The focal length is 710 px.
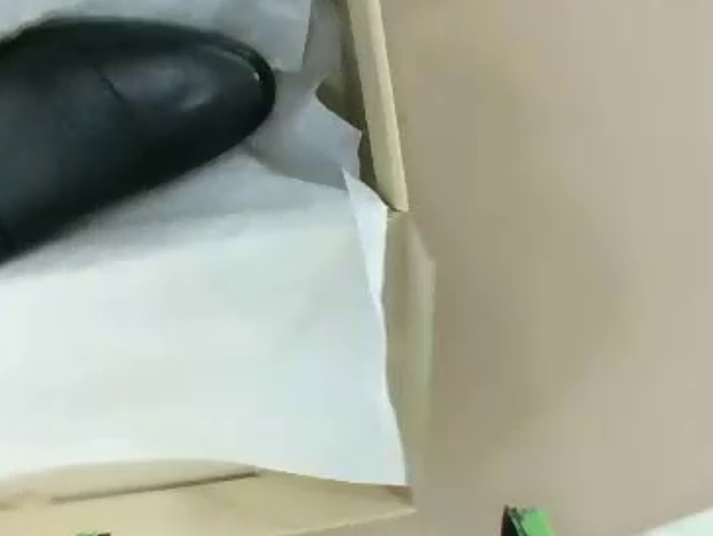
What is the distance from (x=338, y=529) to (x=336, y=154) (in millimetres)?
279

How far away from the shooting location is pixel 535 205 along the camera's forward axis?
16.93 inches

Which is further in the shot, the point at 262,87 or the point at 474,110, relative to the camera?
the point at 474,110

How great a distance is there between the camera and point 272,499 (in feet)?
1.424

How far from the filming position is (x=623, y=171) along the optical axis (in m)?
0.432

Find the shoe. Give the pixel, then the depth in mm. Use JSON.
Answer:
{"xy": [85, 138], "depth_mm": 292}

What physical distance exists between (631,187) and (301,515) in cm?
29.6

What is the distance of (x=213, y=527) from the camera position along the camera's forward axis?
0.422 meters

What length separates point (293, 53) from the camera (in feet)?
1.105

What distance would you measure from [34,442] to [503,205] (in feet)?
1.023

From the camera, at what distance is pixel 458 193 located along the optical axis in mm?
421

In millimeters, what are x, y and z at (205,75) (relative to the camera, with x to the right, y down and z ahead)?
(-66, -85, 302)

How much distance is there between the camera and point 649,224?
444mm

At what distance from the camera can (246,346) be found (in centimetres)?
33.7

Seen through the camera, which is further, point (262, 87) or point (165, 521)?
point (165, 521)

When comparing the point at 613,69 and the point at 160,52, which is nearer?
the point at 160,52

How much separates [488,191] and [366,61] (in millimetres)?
164

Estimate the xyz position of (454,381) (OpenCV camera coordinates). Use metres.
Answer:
(0.064, 0.073, 0.453)
